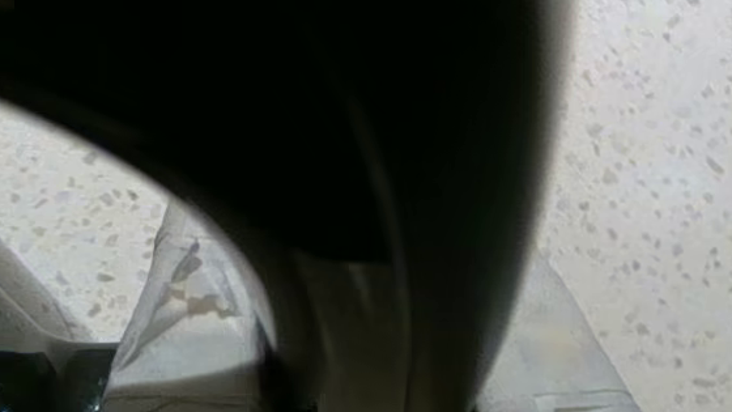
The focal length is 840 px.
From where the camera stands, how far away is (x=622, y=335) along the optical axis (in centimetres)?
20.1

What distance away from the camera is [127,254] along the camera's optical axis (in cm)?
21.5

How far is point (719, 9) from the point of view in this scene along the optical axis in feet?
0.792

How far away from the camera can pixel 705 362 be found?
0.654 feet

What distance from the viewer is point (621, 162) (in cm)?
21.9

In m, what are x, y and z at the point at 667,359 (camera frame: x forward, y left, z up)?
(0.199, -0.068, -0.035)

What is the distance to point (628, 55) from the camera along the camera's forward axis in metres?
0.233

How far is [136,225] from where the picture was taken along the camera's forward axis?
21.7 cm

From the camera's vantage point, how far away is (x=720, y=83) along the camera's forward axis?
231 mm

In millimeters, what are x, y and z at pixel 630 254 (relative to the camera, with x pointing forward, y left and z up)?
(209, -63, -12)

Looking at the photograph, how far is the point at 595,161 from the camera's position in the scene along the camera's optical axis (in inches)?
8.62
